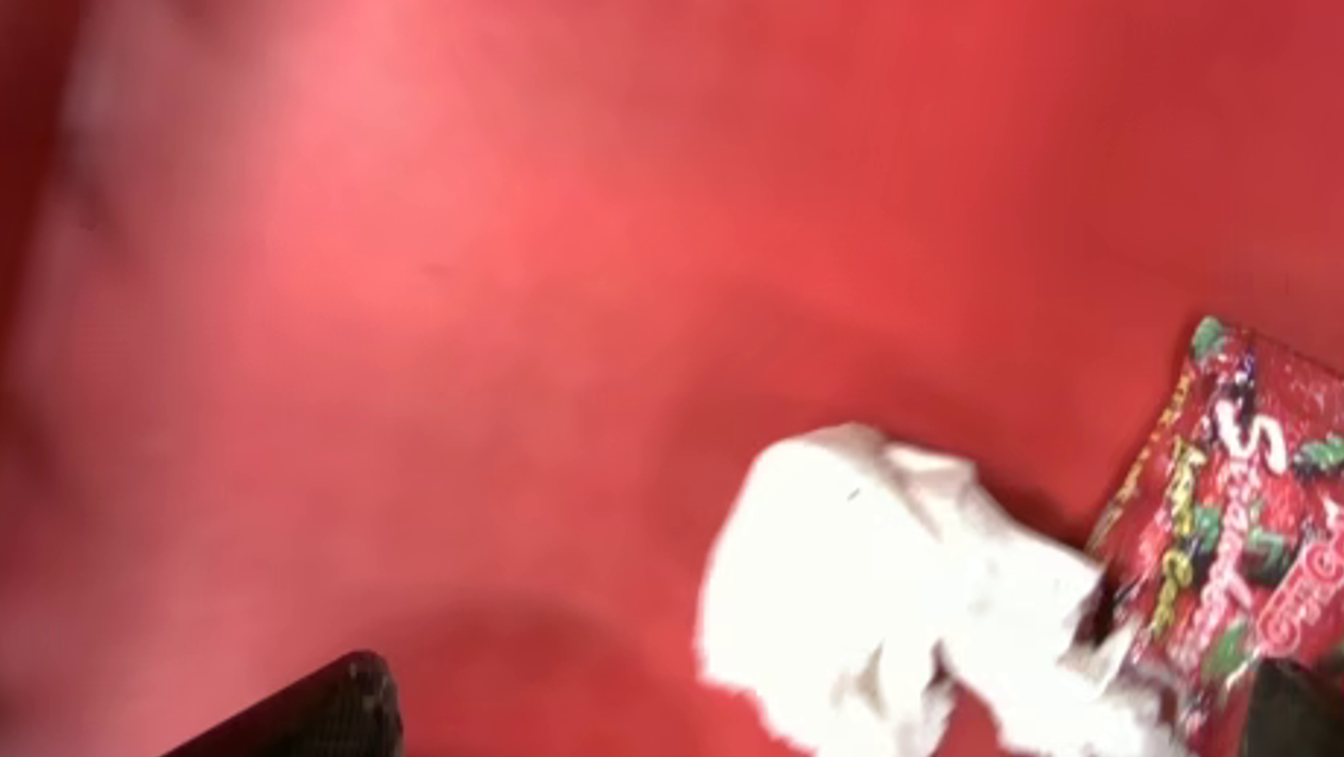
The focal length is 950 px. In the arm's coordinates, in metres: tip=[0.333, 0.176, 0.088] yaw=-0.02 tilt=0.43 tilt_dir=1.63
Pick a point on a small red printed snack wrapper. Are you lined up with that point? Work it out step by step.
Small red printed snack wrapper: at (1304, 492)
Spot straight below the gripper: (832, 558)
Offset right in the image ≈ 0.087 m
Offset up in the image ≈ 0.010 m
Image right, in the arm's axes = (cos(yaw), sin(yaw)) = (cos(-0.02), sin(-0.02)) = (1.000, -0.020)
Image up, in the arm's axes = (-sin(yaw), cos(yaw)) = (0.020, 1.000)
Move = offset right * image right + offset up * image up = 0.087 * (1.000, -0.020) + 0.010 * (0.020, 1.000) = (0.087, 0.008) m
Goal = tip + move = (0.333, 0.176) + (0.087, 0.008) = (0.420, 0.184) m
Length of the move = sqrt(0.087^2 + 0.008^2) = 0.087 m
Lined up (within 0.02 m)? 0.087 >= 0.02, so no
